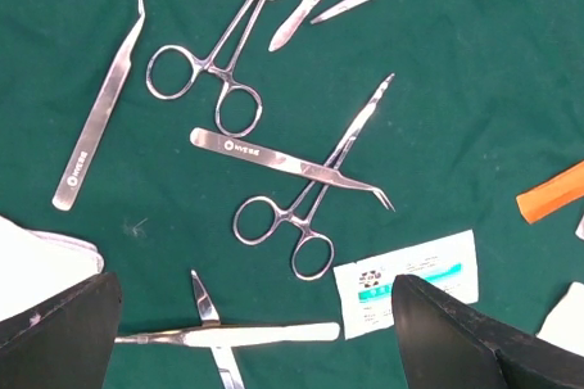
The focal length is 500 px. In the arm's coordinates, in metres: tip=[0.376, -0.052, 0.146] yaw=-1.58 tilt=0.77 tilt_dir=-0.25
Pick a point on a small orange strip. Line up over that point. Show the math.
Small orange strip: pixel (583, 179)
Where the gripper would land: (209, 224)
Gap right in the image ≈ 0.243 m
Gap up in the image ≈ 0.020 m
Image right, in the arm's axes = (cos(yaw), sin(yaw)) = (cos(-1.58), sin(-1.58)) = (-0.009, -1.000)
Image up, in the arm's axes = (-sin(yaw), cos(yaw)) = (1.000, -0.009)
Move = gap right × image right + gap up × image up = 0.243 × (-0.009, -1.000) + 0.020 × (1.000, -0.009) = (0.018, -0.243) m
Target = tip + move = (0.376, -0.052) + (0.018, -0.243) = (0.394, -0.295) m
Length of the move = √(0.018² + (-0.243)²) = 0.244 m
Lined up to begin with (within 0.02 m)? 0.244 ≥ 0.02, so no
